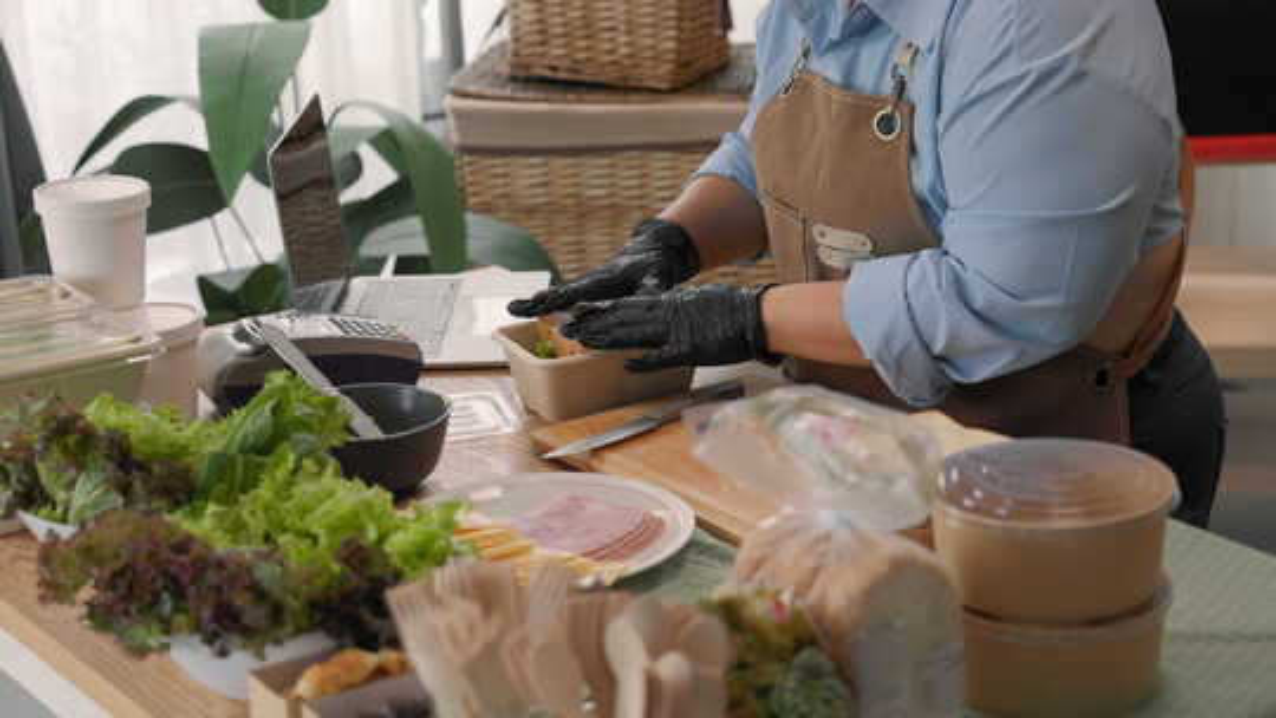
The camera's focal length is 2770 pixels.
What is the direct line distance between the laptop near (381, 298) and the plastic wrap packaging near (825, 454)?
about 1.17 m
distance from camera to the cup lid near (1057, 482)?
about 2.00 m
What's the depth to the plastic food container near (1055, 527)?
about 1.95 m
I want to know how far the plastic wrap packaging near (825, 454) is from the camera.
about 1.92 m
